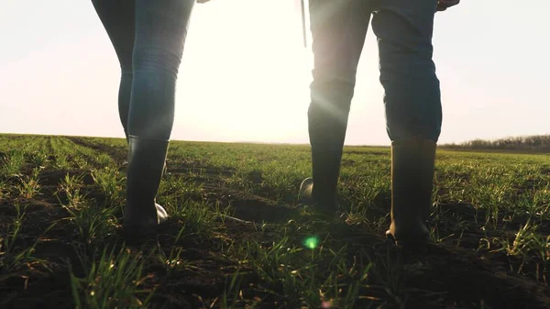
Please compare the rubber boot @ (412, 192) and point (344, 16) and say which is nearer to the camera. The rubber boot @ (412, 192).
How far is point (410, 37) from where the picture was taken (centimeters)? 141.6 cm.
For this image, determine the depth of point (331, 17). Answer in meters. 1.642 m.
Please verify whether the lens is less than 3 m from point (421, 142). Yes.
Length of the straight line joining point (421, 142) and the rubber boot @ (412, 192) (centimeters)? 15.5 cm.
